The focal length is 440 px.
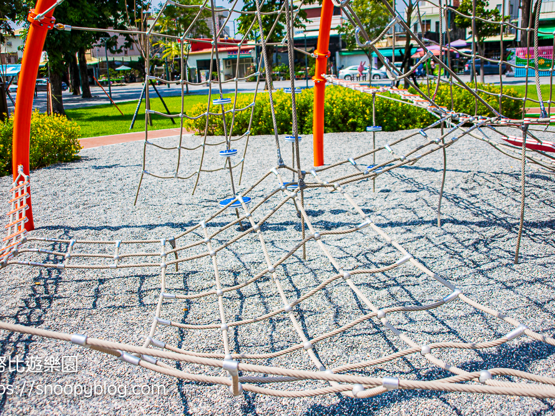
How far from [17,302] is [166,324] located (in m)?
1.28

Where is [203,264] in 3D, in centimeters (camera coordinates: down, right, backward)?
(45, -58, -347)

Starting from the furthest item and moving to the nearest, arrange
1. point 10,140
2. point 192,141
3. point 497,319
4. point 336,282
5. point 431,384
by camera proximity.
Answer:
point 192,141, point 10,140, point 336,282, point 497,319, point 431,384

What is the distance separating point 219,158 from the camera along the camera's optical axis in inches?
279

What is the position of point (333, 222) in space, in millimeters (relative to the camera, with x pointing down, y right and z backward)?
(135, 530, -4122)

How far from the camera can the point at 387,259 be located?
11.0ft

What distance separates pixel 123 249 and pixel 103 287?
29.1 inches

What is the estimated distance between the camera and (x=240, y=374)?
2.35 metres

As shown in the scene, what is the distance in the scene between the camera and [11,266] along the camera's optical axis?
3.51 meters

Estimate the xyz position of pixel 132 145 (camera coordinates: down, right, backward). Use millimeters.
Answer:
(-1169, -2709, -8241)

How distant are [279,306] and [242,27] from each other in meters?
13.1

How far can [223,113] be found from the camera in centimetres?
486

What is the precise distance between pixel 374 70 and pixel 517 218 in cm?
2725

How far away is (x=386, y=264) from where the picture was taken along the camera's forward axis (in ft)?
10.7

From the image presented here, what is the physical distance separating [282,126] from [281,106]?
16.3 inches

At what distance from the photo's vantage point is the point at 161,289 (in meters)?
2.85

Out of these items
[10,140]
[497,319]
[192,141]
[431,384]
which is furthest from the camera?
[192,141]

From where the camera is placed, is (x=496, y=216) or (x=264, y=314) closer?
(x=264, y=314)

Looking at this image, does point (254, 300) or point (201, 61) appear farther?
point (201, 61)

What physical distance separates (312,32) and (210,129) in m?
39.4

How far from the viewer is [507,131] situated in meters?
8.26

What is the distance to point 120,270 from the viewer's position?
3.41m

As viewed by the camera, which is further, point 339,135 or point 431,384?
point 339,135
